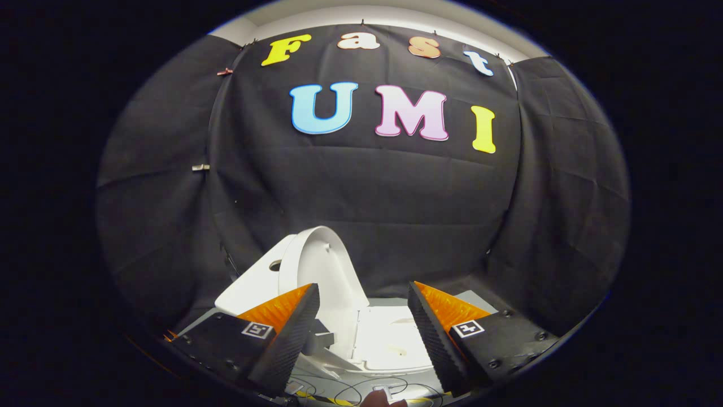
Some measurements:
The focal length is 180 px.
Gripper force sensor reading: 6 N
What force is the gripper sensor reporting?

6 N

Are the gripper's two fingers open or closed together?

The two fingers are open, with a gap between them.

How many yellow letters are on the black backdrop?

There are two yellow letters on the backdrop.

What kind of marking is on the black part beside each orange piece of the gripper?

Each one has a small black-and-white square marker, like a printed code.

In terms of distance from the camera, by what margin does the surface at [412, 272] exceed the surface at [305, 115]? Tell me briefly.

by 288mm

